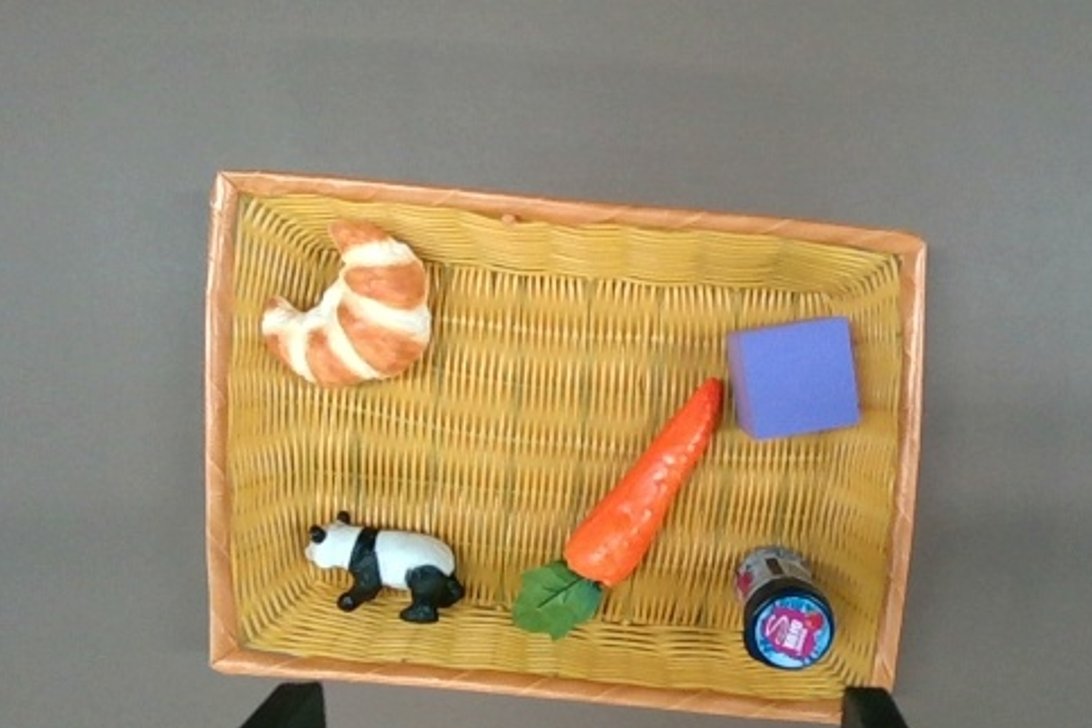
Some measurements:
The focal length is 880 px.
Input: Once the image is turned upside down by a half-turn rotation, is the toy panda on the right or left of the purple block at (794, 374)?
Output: right
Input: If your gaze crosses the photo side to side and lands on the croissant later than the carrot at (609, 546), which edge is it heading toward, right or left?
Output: left
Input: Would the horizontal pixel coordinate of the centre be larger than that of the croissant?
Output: yes
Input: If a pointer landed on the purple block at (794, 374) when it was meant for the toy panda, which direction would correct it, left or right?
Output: left
